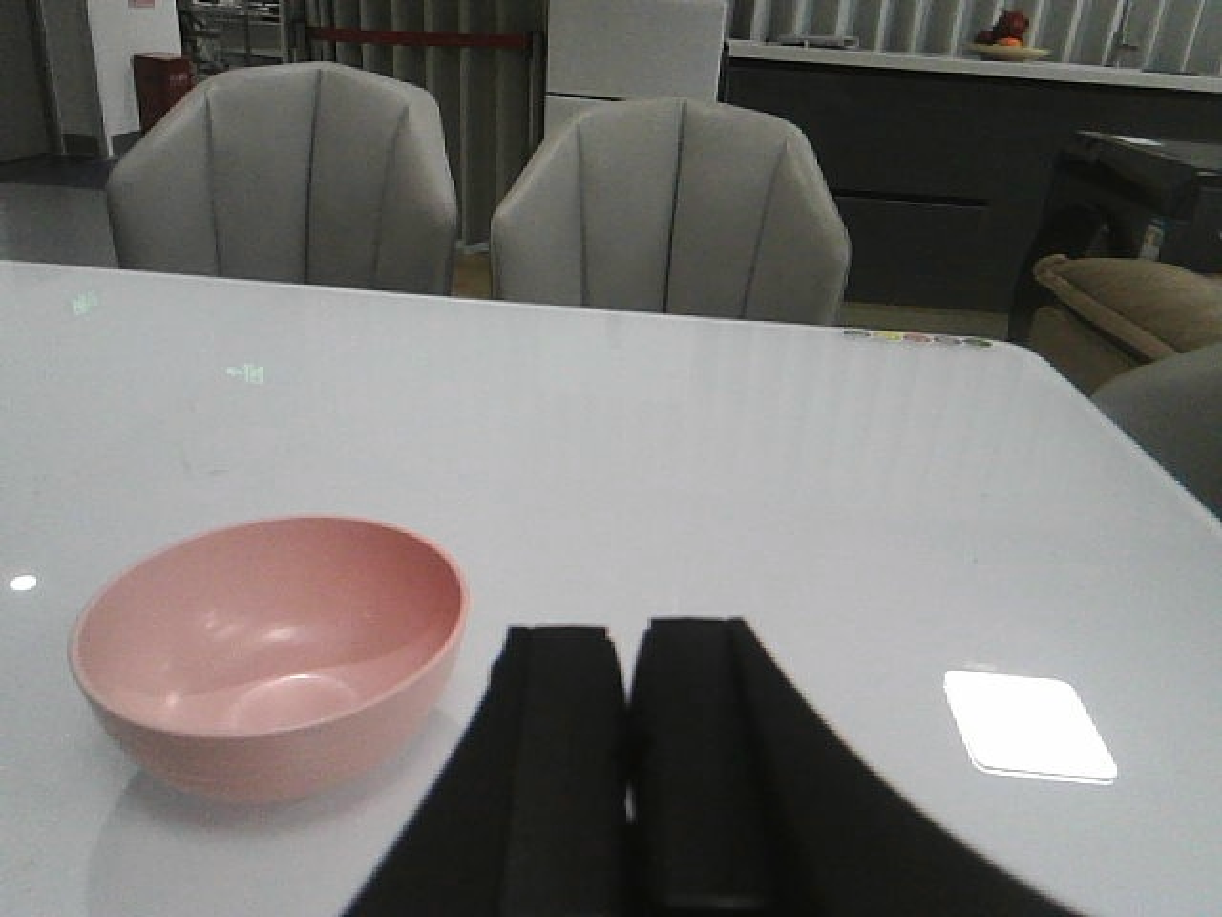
**Set the gripper width for the bowl at x=270, y=658: how wide is it? Give it in cm.**
around 12.3 centimetres

